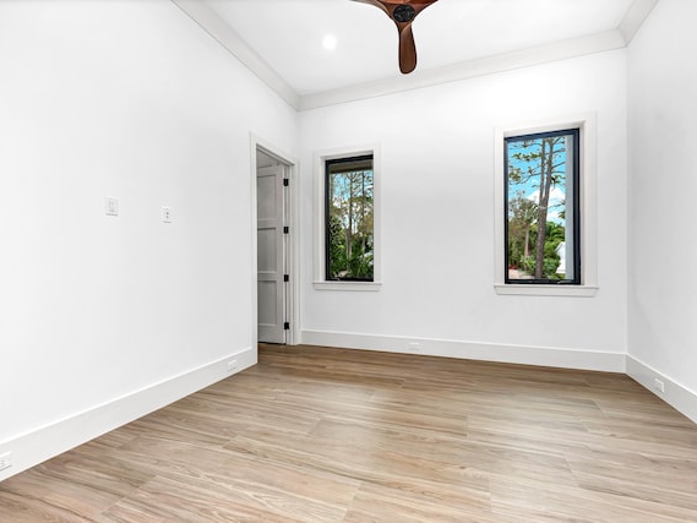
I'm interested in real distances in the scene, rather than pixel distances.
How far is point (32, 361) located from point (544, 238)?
3.90 metres

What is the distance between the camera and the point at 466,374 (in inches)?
120

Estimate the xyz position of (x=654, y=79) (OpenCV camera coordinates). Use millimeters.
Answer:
(2237, -1332, 2543)

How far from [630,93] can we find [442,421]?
10.2 feet

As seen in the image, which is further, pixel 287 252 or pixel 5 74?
pixel 287 252

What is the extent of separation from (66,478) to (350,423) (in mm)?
1380

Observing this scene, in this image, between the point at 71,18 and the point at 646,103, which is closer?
the point at 71,18

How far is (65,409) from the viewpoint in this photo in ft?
6.13

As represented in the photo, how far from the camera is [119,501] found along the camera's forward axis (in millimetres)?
1451

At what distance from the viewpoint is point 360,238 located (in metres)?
4.14

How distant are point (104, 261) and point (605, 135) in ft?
13.0

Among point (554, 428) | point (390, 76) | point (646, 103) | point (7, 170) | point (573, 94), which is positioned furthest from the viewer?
point (390, 76)

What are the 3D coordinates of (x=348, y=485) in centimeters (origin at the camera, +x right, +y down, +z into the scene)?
(0, 96, 153)

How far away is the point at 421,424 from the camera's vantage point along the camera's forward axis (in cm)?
211

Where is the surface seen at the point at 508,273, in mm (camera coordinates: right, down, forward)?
(1612, 122, 3523)

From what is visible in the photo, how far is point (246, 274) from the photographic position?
330cm

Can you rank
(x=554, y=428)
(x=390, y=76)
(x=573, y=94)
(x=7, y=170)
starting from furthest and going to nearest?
(x=390, y=76) > (x=573, y=94) > (x=554, y=428) > (x=7, y=170)

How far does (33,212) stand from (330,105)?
3.09 meters

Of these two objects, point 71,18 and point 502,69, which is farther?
point 502,69

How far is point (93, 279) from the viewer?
6.60ft

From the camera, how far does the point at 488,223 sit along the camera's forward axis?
11.3 feet

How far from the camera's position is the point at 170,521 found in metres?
1.33

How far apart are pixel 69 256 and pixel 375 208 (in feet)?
8.95
